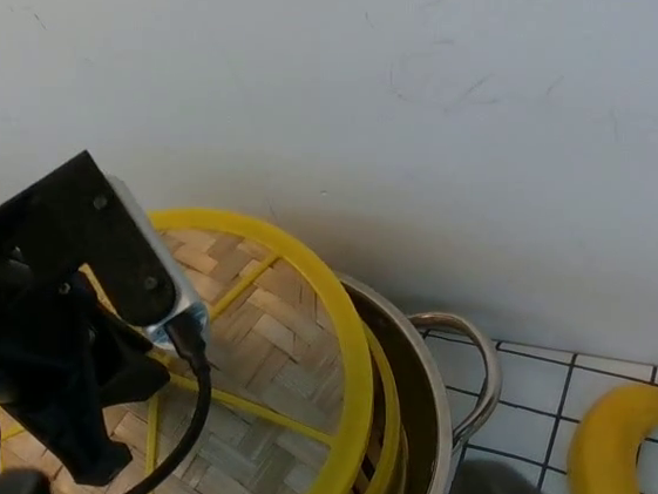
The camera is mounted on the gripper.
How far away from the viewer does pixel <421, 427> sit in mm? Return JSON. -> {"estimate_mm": 613}
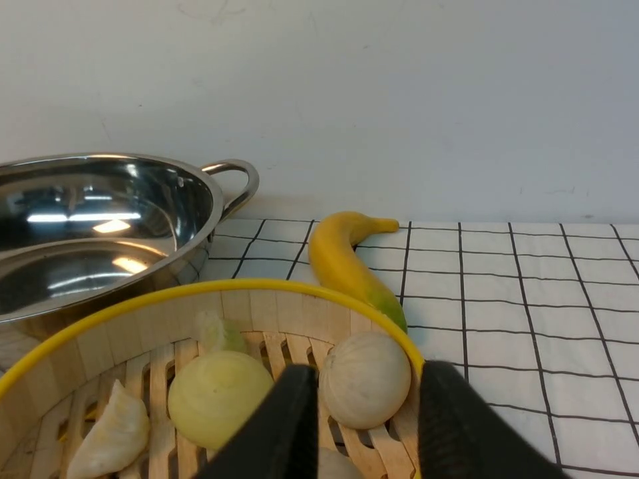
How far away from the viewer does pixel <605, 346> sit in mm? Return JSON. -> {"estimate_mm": 407}
